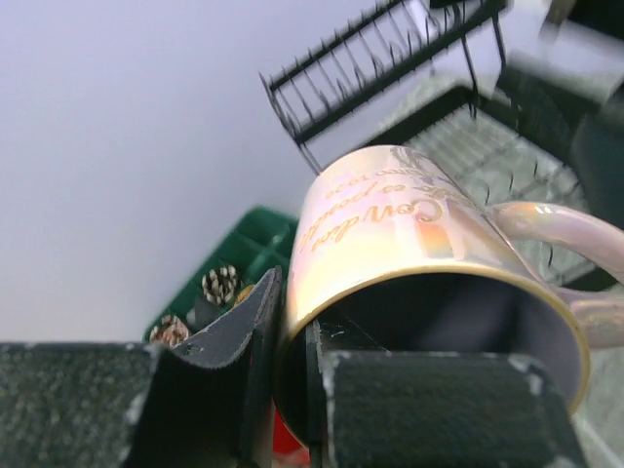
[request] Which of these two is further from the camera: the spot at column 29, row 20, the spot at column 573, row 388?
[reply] spot at column 29, row 20
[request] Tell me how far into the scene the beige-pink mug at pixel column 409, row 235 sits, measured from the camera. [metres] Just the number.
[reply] 0.102
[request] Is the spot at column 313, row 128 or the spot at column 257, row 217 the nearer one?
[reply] spot at column 313, row 128
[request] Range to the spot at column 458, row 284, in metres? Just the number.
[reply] 0.154
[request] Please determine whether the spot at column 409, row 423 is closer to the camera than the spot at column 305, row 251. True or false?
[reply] True
